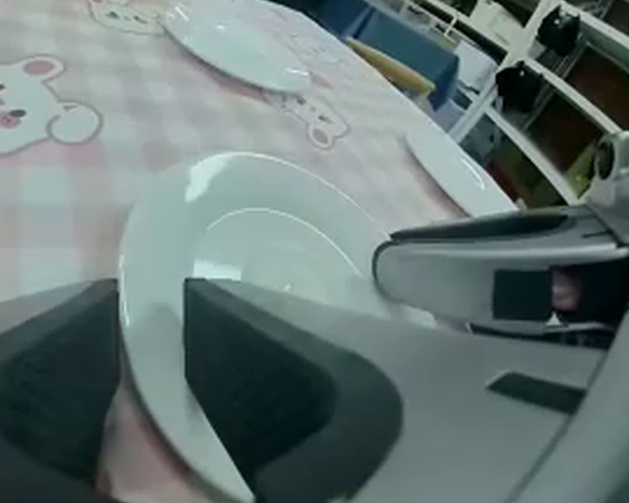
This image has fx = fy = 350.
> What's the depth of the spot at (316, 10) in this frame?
Estimated at 62.7 inches.
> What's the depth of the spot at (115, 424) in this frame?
Estimated at 4.2 inches.
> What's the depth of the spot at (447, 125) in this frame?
Estimated at 110.9 inches.
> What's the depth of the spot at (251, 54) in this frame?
Estimated at 12.5 inches.
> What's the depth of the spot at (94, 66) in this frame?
Estimated at 6.6 inches.
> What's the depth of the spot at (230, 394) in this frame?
Estimated at 4.0 inches.
